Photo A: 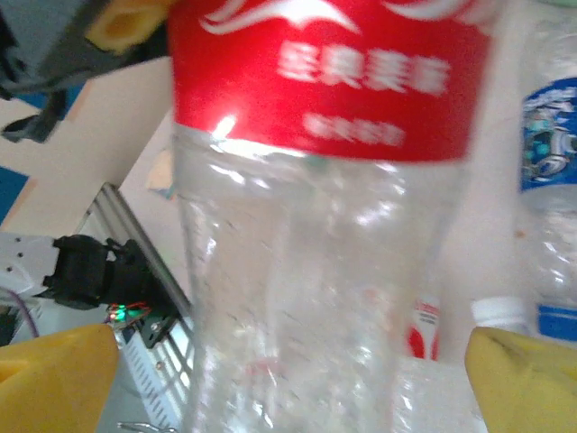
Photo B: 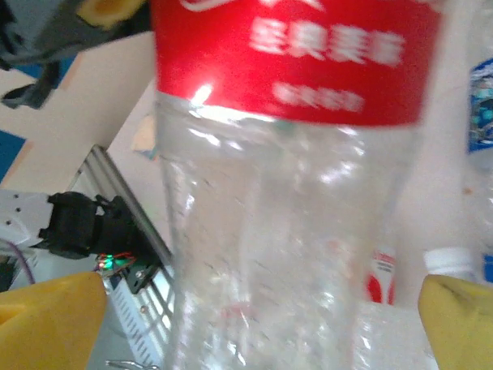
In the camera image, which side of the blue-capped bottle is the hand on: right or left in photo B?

Left

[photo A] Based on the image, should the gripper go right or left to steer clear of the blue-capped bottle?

Left

